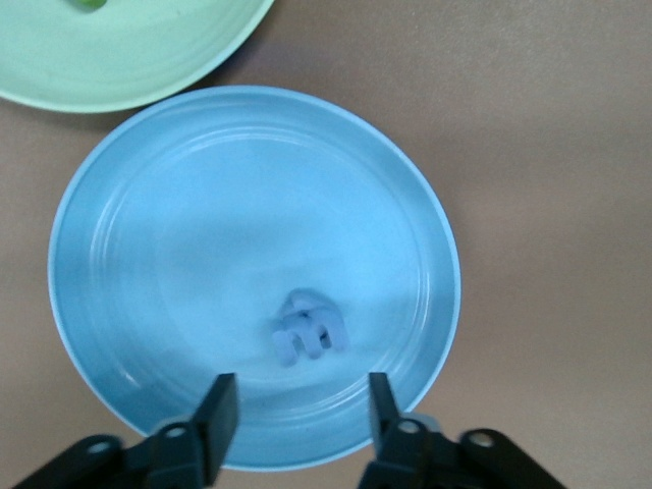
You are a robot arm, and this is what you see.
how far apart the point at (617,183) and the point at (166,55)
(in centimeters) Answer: 22.8
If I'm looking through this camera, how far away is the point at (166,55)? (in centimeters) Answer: 17.3
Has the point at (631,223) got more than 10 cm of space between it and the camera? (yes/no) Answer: yes
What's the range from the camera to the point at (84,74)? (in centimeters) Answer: 17.2
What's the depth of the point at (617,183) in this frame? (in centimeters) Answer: 20.1
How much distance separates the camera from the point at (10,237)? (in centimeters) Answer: 21.0
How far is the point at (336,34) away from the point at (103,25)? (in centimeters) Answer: 10.6
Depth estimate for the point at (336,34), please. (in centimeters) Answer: 18.4
